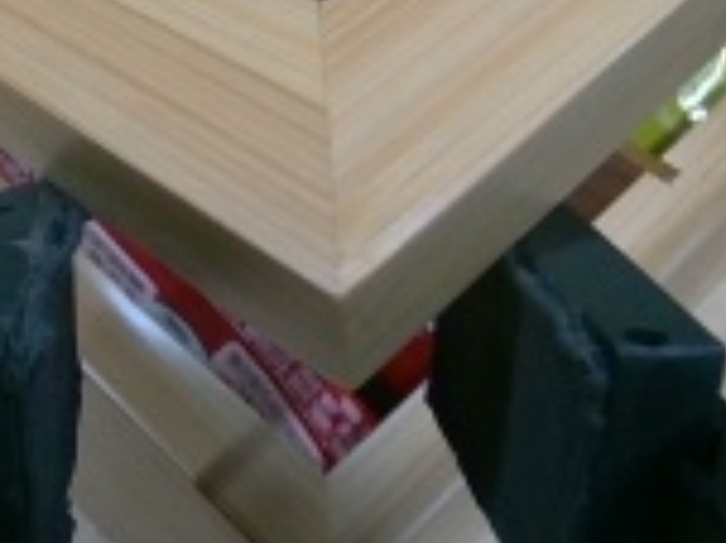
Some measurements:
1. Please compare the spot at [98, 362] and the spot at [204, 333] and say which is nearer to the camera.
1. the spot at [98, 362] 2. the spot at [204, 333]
1. the spot at [98, 362]
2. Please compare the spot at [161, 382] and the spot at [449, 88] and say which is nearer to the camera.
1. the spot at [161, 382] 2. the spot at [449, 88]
2. the spot at [449, 88]
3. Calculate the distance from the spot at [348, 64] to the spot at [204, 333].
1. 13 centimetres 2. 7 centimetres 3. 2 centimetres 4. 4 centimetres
2. 7 centimetres
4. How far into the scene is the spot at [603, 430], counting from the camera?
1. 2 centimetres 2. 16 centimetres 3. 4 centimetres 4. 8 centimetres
4. 8 centimetres
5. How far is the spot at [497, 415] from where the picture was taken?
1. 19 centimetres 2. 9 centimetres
2. 9 centimetres
